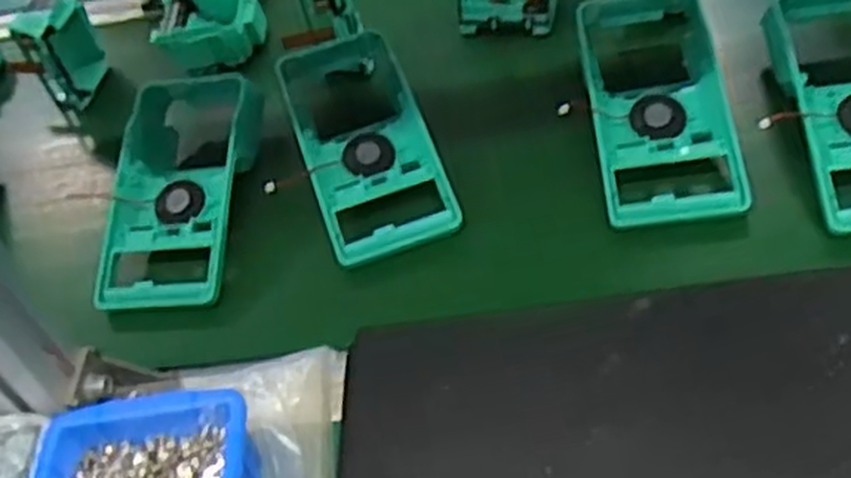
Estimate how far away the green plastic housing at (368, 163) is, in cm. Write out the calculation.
Edge pixels: (333, 39), (404, 250)
Physical span ~ 14.6 cm
Span in the image = sqrt((404 - 333)**2 + (250 - 39)**2) = 223 px
Focal length ~ 860 px
Distance = focal length * physical span / span in the image = 860 * 14.6 / 223 = 56.3 cm
